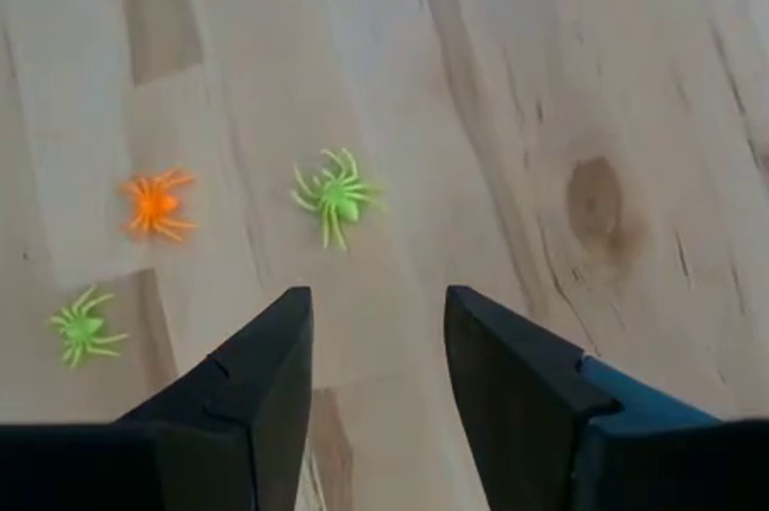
- how far from the orange spider at 148,190 are the gripper tips right now
A rough figure will do. Tell me briefly.
- Estimated at 0.13 metres.
- In the wrist cam view, is the green spider at 77,322 up or down from where the gripper points, and by how much? A rough figure will do. Tell me briefly.
- Roughly 0.06 metres down.
- Distance the end effector must still advance to draw level with the green spider at 77,322? A rough figure will do. Tell me briefly.
- Approx. 0.09 metres.
- Can you confirm the green spider at 77,322 lies to the right of the end effector? Return a boolean.
- False
